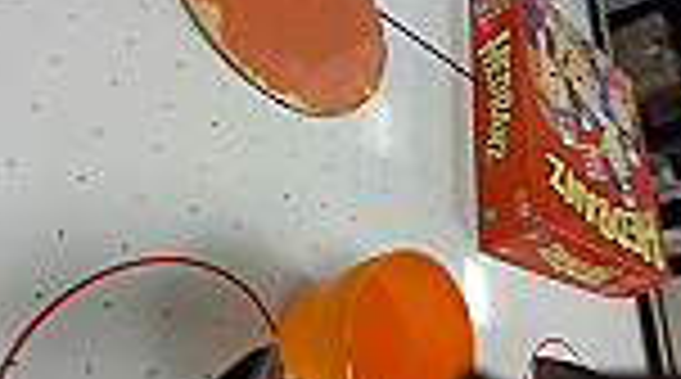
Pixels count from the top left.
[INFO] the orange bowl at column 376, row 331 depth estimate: 224 millimetres
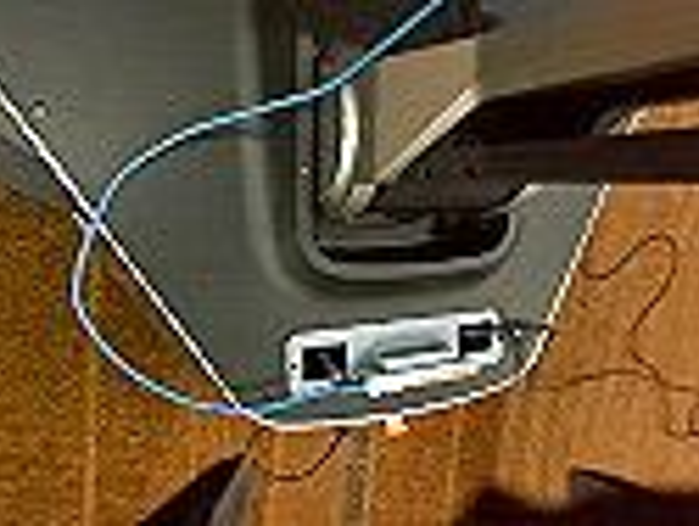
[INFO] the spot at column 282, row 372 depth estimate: 410 millimetres
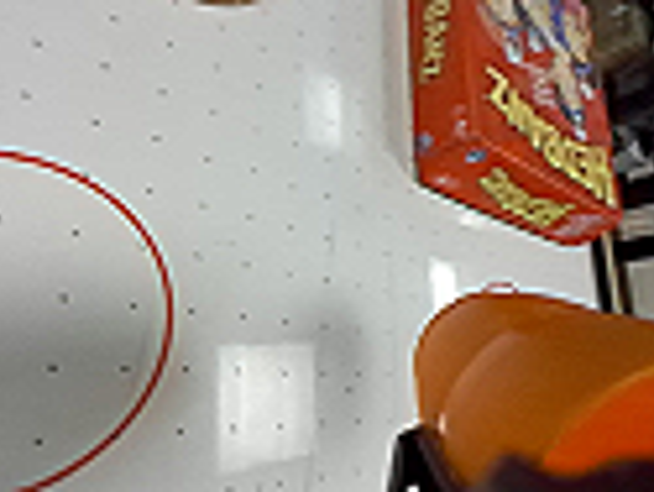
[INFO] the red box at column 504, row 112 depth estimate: 348 millimetres
